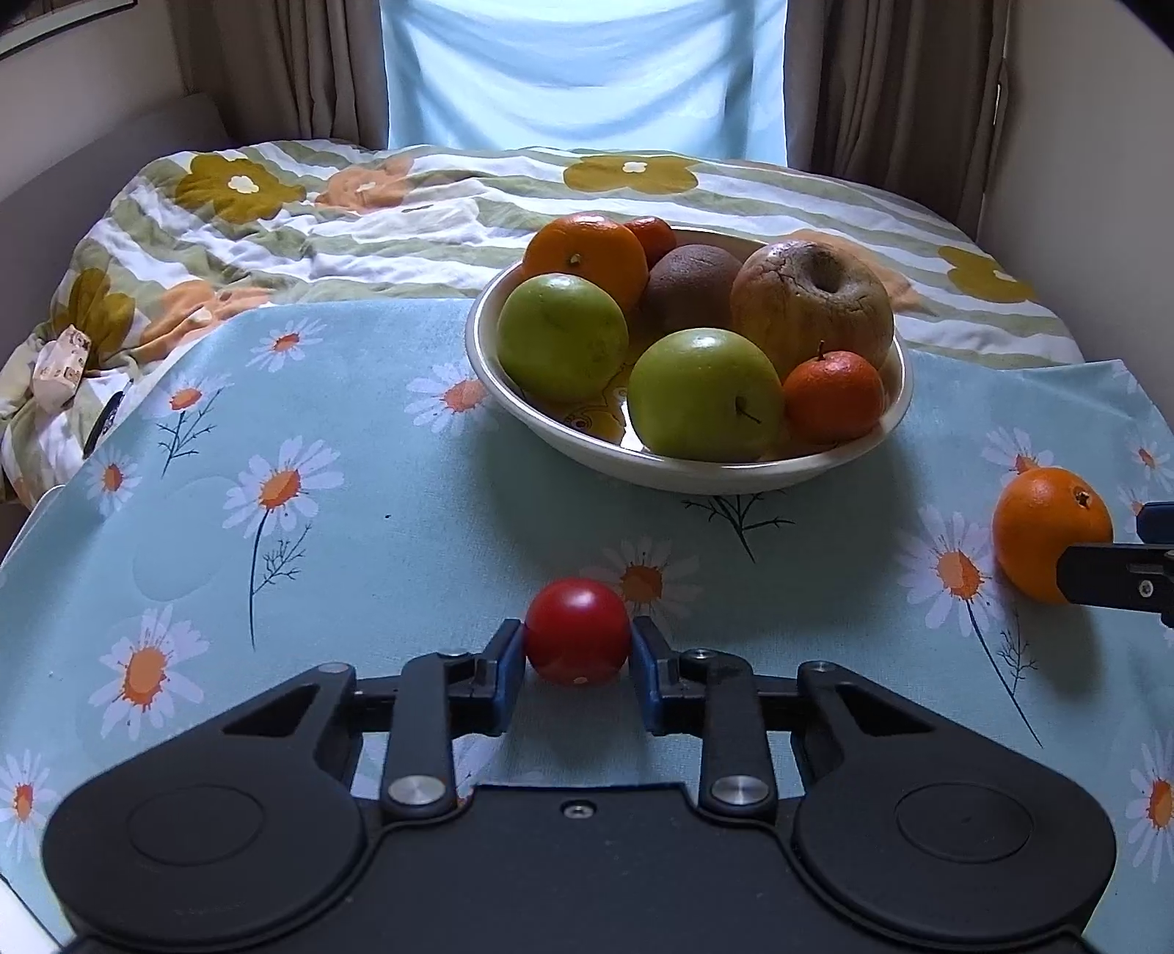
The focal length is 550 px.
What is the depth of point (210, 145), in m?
1.047
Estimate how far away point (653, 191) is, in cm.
86.6
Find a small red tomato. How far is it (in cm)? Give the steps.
Location: (577, 630)
Edges: (577, 577), (577, 685)
Apparent span = 685 − 577 = 108 px
Physical span ≈ 3.0 cm
Depth = focal length × physical span ÷ apparent span = 550 × 3.0 ÷ 108 = 15.3 cm
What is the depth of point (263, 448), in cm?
23.8
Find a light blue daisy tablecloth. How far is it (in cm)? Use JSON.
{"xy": [330, 529], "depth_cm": 20.5}
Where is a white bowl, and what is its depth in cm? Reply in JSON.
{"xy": [734, 473], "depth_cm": 16.8}
